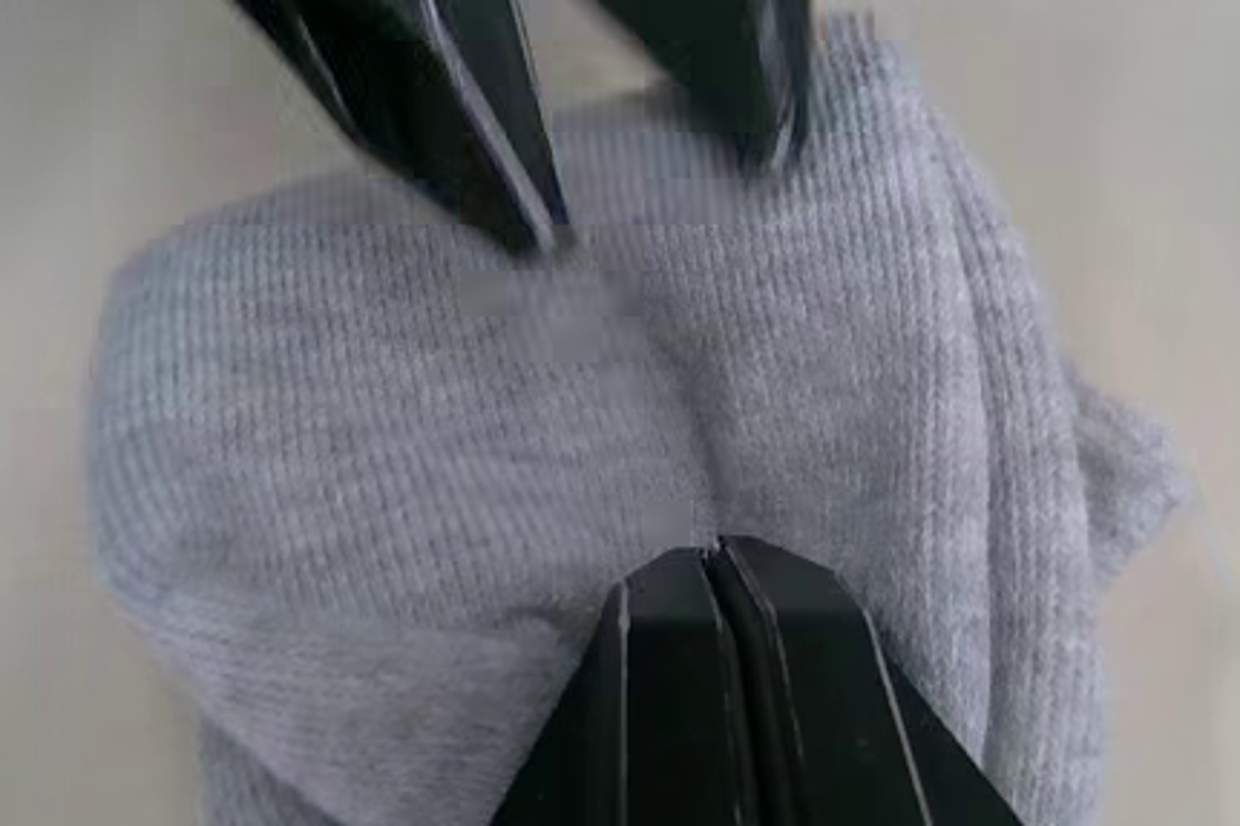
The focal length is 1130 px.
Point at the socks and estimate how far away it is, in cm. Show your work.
Pixel: (556, 487)
Edges: (200, 735), (1071, 365)
Span in pixels = √((1071 - 200)² + (735 - 365)²) = 946 px
Physical span ≈ 8.1 cm
Distance = focal length × physical span / span in pixels = 1130 × 8.1 / 946 = 9.7 cm
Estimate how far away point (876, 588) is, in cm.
9.0
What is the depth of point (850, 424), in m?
0.10
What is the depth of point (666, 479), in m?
0.10
